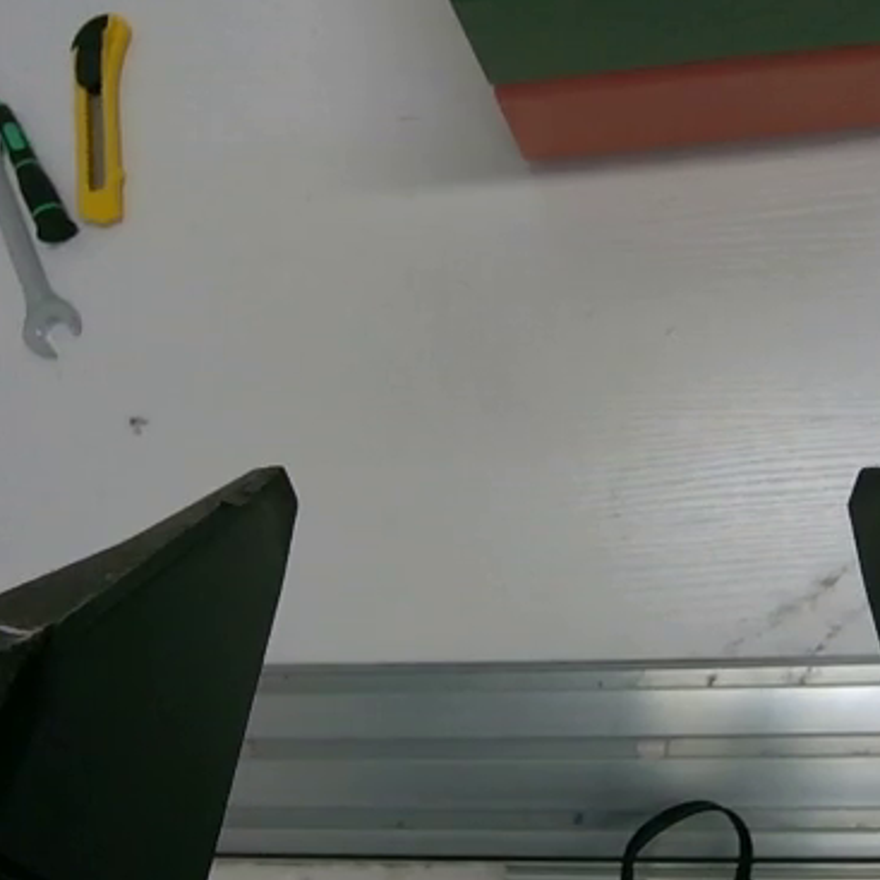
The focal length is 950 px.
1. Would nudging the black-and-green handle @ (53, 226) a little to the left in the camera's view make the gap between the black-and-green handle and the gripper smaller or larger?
Larger.
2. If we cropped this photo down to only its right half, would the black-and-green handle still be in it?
No.
